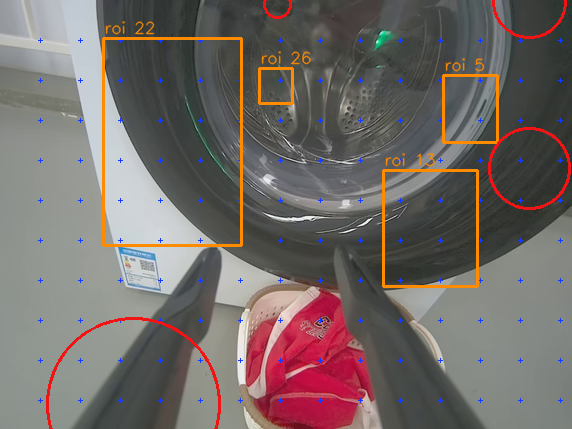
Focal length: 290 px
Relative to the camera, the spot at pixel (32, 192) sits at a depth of 76.5 cm.
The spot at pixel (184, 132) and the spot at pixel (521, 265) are 100.4 cm apart.
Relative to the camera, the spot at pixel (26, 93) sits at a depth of 98.2 cm.
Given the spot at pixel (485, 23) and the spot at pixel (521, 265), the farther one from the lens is the spot at pixel (521, 265).
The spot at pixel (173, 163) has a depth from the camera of 35.3 cm.
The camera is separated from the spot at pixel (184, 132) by 34.0 cm.
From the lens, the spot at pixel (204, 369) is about 50.5 cm away.
